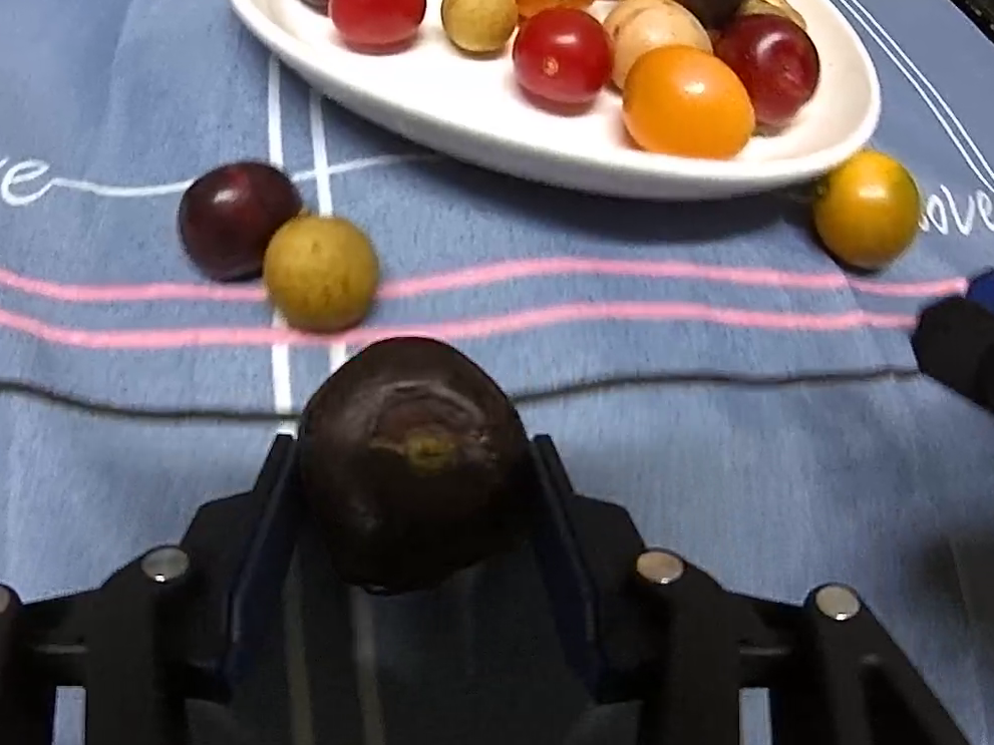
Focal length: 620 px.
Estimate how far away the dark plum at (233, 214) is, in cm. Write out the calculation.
Real size ≈ 3.1 cm
Edges: (198, 270), (267, 163)
Size in pixels = √((267 − 198)² + (270 − 163)²) = 127 px
Depth = focal length × real size ÷ size in pixels = 620 × 3.1 ÷ 127 = 15.1 cm
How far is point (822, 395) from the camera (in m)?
0.137
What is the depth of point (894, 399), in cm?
13.4
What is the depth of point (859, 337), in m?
0.147
